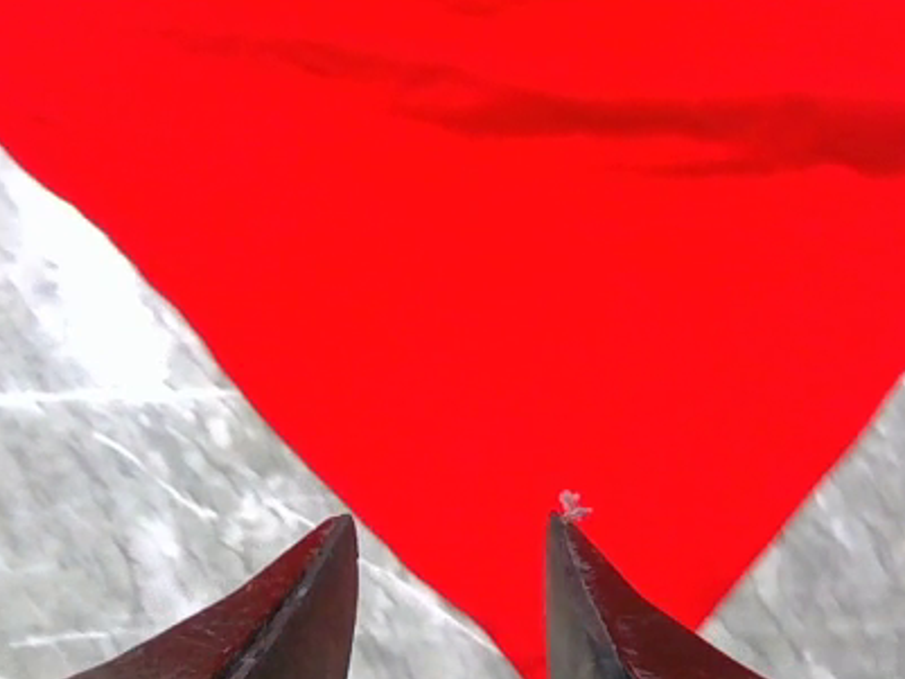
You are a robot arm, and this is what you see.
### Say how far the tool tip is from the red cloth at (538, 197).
Around 16.3 cm to the red cloth at (538, 197).

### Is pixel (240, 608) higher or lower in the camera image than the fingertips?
Pixel (240, 608) is lower in the camera image.

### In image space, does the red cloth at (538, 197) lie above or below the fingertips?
The red cloth at (538, 197) appears above the fingertips in the image.

